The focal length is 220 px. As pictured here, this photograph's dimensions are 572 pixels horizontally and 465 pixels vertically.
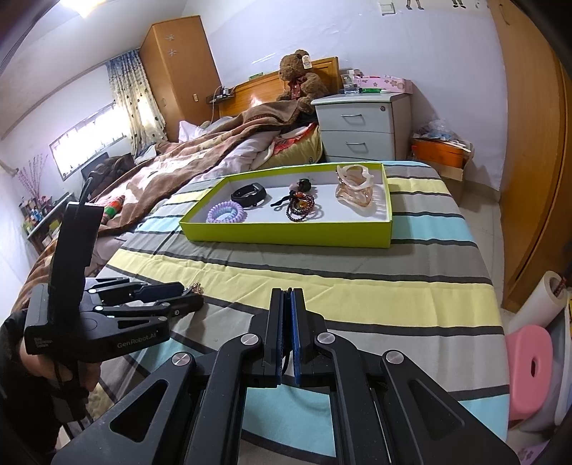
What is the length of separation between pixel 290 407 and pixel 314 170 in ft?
1.03

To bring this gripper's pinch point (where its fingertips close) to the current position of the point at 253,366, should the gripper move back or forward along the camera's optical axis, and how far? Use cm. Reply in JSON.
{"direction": "back", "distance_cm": 6.1}

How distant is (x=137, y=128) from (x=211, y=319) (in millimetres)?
2912

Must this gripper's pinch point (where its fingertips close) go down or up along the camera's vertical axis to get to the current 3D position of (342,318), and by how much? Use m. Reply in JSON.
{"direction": "down", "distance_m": 0.026}

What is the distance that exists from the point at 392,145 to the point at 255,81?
4.543 feet

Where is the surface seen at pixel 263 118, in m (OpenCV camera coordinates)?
(-0.110, -0.635, 1.021)

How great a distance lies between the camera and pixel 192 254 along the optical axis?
0.28 metres

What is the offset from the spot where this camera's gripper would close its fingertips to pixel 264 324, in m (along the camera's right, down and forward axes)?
(-0.010, 0.000, -0.039)

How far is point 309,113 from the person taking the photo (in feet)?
3.40

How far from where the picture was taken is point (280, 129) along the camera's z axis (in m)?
1.03

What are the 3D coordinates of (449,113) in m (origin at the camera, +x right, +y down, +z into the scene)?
(0.927, -0.710, 0.817)

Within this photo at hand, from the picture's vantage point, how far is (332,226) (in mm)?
209

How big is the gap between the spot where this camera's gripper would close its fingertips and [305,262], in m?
0.10

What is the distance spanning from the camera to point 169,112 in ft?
6.43

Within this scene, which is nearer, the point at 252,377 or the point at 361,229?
the point at 252,377

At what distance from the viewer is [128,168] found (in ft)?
6.40

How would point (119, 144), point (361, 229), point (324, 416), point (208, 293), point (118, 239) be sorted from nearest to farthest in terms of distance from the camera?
1. point (324, 416)
2. point (361, 229)
3. point (208, 293)
4. point (118, 239)
5. point (119, 144)

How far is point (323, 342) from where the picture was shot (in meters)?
0.07

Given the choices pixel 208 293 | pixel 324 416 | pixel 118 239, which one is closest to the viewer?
pixel 324 416

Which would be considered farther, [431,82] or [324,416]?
[431,82]

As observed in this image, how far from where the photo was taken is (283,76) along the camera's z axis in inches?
40.74

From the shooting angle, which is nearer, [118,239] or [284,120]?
[118,239]

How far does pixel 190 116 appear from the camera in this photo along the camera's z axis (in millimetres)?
1855

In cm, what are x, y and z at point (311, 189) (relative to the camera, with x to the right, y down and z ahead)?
(4.2, -8.0, 33.7)

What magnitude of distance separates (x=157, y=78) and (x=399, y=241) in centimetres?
281.7

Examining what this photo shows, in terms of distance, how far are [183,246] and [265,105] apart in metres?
1.13

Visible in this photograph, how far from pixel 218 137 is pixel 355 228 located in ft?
4.03
